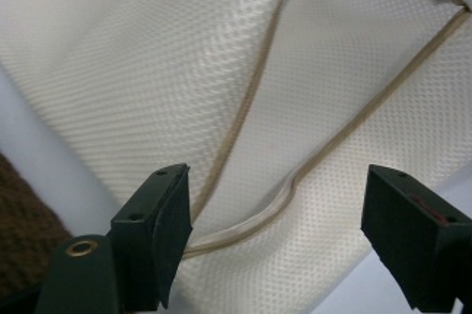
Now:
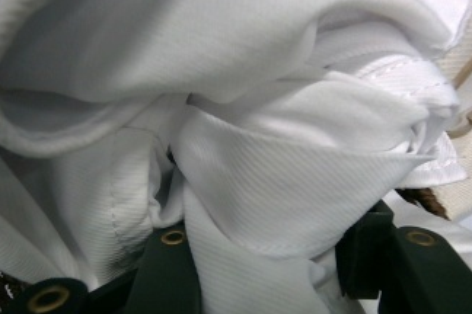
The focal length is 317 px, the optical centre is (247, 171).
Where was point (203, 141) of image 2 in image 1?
out of view
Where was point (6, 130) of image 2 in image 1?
out of view
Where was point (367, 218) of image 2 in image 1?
on the gripper
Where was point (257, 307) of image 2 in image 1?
out of view
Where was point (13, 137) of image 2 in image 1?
out of view
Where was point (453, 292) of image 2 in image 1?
on the gripper
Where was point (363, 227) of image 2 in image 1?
on the gripper
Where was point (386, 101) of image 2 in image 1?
out of view
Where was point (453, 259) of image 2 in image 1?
on the gripper
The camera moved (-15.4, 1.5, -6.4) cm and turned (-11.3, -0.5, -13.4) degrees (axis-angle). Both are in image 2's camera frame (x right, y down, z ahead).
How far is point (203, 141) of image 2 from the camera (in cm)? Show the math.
Same point in image 1: out of view, so can't triangulate
Depth by eye ≈ 7.9 cm
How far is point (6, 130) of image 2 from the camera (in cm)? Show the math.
Same point in image 1: out of view, so can't triangulate
Depth by eye ≈ 6.7 cm
